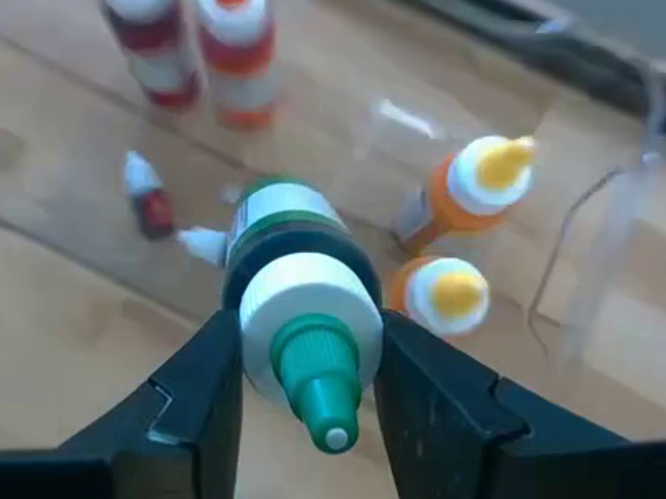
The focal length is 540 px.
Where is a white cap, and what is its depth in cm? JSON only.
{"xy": [447, 289], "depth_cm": 18.4}
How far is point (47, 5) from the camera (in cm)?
32.4
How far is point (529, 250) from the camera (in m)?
0.29
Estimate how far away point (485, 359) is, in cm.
28.4
